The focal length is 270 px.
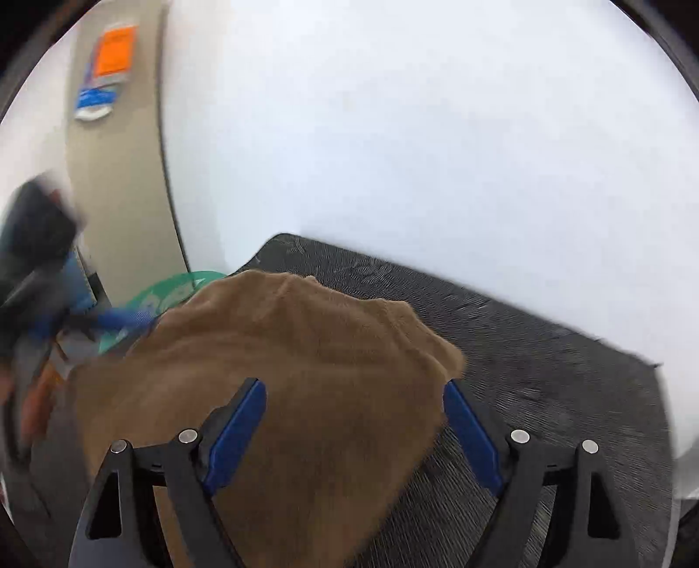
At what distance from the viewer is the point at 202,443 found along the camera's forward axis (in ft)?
0.217

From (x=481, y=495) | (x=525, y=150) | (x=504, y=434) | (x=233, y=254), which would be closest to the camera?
(x=504, y=434)

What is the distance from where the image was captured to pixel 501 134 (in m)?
0.254

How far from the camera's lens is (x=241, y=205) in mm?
615

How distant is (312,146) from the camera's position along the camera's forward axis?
423 millimetres

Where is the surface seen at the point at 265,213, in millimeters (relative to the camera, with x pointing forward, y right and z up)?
(585, -206, 212)

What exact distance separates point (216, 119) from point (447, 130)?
57.0 centimetres

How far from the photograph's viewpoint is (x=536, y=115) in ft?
0.687

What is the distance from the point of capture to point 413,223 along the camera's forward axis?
408 mm

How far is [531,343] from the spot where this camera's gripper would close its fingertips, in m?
0.305

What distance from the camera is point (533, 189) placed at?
0.270m

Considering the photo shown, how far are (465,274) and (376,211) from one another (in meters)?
0.179

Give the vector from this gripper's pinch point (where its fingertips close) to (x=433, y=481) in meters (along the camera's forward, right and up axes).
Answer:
(0.058, 0.067, -0.116)

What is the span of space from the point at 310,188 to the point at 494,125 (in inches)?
13.67

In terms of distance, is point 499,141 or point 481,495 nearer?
point 481,495

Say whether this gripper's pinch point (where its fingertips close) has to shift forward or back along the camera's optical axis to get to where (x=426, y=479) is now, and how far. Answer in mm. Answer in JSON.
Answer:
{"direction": "forward", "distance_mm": 60}

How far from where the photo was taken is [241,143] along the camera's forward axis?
19.74 inches

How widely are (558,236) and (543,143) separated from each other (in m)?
0.127

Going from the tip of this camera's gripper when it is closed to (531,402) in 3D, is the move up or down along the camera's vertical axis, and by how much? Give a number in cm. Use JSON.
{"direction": "down", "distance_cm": 8.0}

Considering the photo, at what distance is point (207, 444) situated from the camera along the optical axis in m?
0.066

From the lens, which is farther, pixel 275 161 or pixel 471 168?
pixel 275 161

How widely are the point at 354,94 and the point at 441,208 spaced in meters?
0.228

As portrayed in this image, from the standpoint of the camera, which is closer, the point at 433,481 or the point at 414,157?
the point at 433,481

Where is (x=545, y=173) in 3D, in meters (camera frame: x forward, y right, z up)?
(0.247, 0.244, 0.166)

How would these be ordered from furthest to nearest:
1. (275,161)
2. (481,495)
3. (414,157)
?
(275,161) > (414,157) > (481,495)

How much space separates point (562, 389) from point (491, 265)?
0.692 feet

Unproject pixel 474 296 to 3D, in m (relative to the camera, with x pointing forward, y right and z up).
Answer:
(0.360, 0.173, 0.010)
